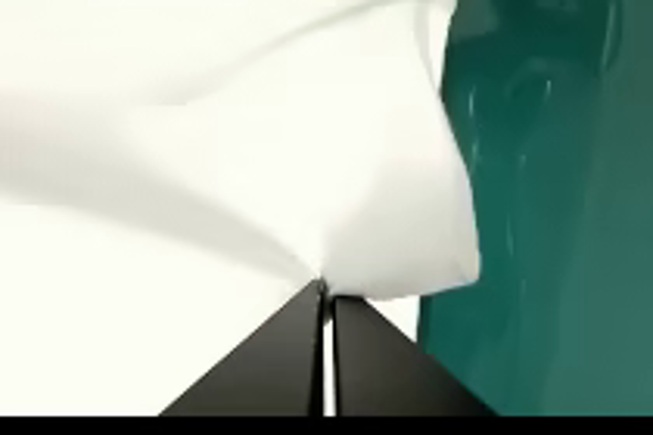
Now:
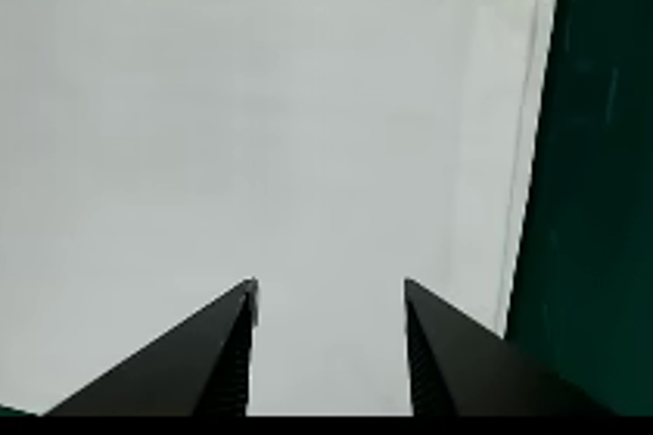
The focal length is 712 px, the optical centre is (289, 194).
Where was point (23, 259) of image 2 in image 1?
out of view
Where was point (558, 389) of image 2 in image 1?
on the gripper
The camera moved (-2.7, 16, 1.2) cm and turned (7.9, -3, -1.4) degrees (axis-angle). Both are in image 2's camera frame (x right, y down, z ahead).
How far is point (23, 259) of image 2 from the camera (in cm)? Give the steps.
Match in image 1: out of view, so can't triangulate
Estimated depth ≈ 38.7 cm
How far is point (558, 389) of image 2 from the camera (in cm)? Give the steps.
Match in image 1: it moves with the camera, so can't triangulate
Estimated depth ≈ 11.6 cm
